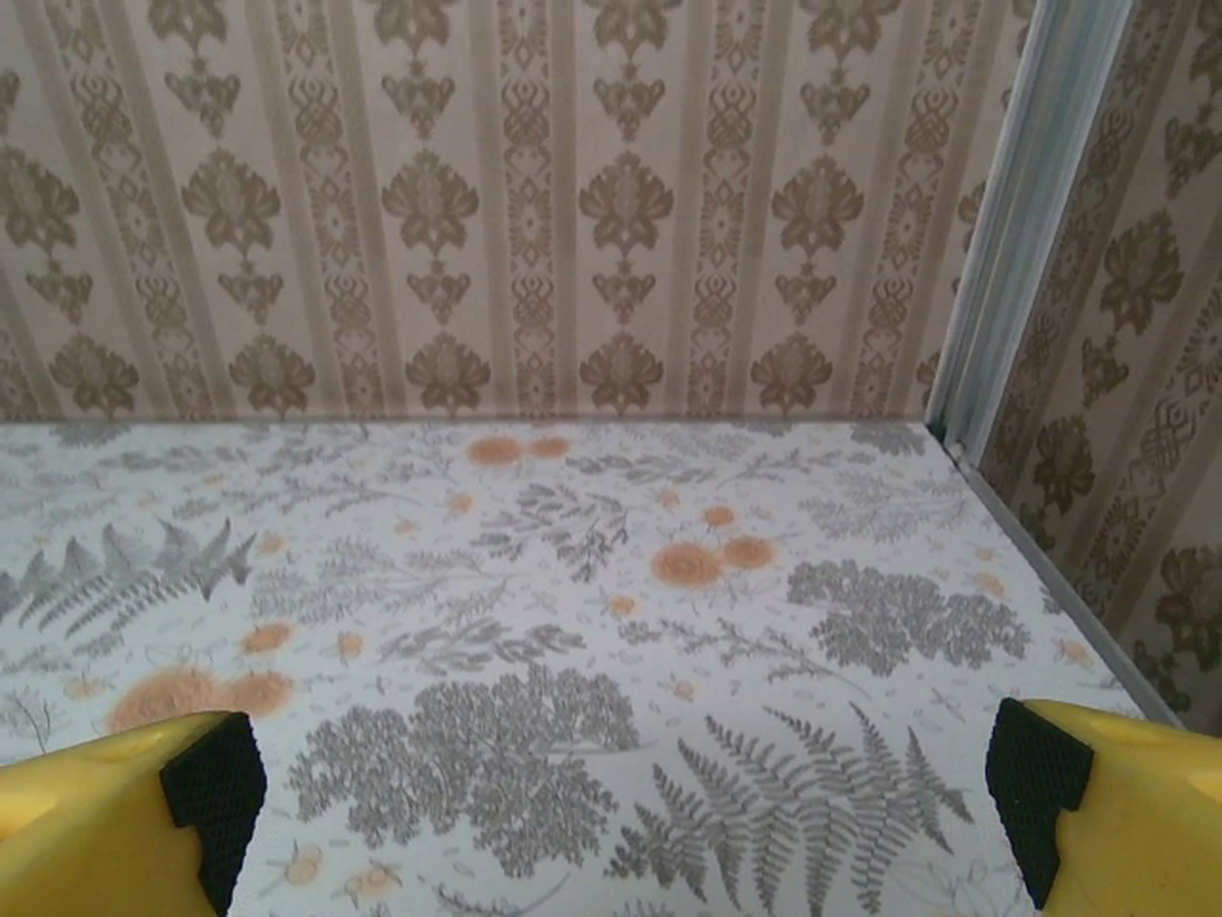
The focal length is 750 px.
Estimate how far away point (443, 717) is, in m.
0.354
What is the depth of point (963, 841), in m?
0.306
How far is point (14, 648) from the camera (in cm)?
38.2
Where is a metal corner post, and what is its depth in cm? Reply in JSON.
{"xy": [1022, 211], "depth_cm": 53.1}
